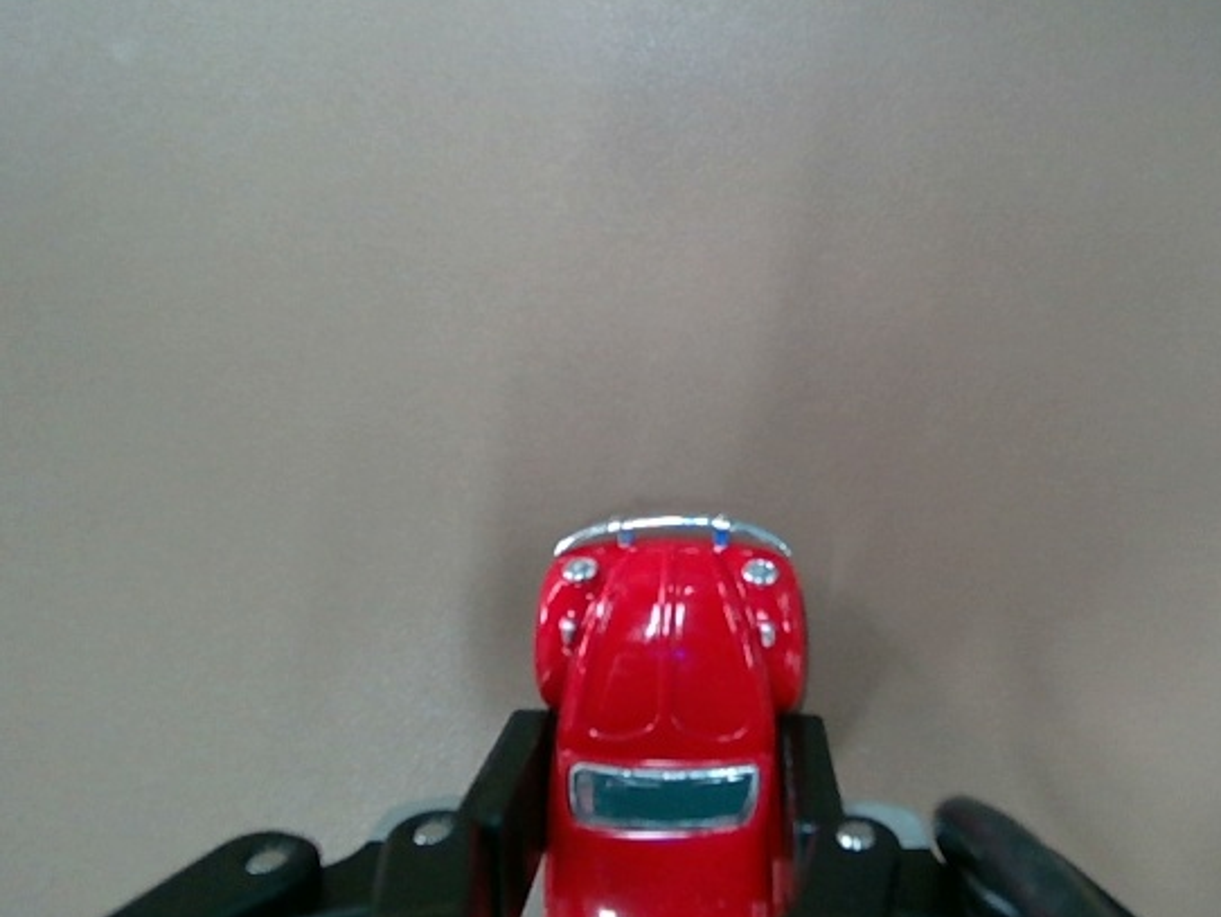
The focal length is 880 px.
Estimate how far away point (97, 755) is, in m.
0.166
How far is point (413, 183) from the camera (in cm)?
16.6
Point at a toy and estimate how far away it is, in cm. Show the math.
Position in the image: (667, 737)
Endpoints: (553, 749), (780, 749)
Size in the image = 780 - 553 = 227 px
Physical size ≈ 3.5 cm
Depth = focal length * physical size / size in the image = 880 * 3.5 / 227 = 13.6 cm
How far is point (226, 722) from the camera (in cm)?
16.6
